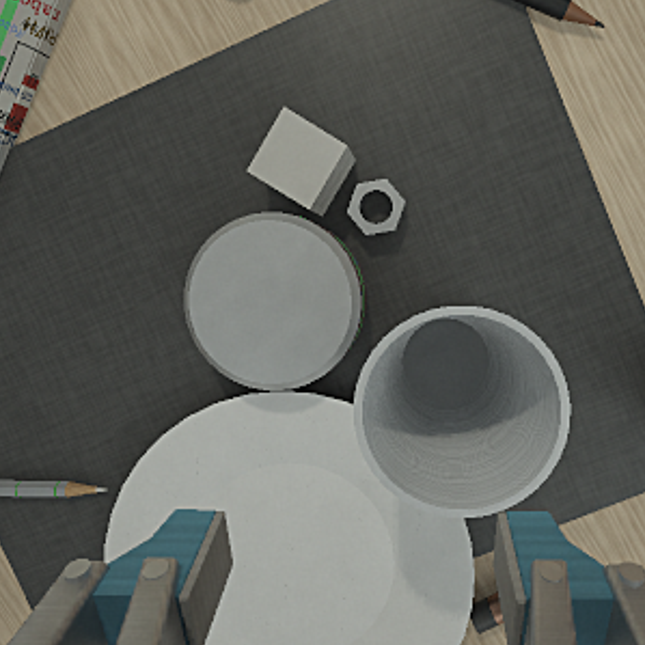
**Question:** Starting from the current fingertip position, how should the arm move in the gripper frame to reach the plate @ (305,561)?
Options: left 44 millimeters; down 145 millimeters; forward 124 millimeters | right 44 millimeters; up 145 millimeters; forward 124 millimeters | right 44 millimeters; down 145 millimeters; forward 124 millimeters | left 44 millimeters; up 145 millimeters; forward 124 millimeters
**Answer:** left 44 millimeters; down 145 millimeters; forward 124 millimeters

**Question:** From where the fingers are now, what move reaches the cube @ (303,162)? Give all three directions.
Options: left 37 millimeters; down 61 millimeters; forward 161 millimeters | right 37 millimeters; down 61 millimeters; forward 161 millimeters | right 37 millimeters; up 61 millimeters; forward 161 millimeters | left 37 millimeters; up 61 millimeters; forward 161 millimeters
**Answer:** left 37 millimeters; up 61 millimeters; forward 161 millimeters

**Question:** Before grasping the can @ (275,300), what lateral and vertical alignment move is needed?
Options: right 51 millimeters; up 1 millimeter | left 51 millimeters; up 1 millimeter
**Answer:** left 51 millimeters; up 1 millimeter

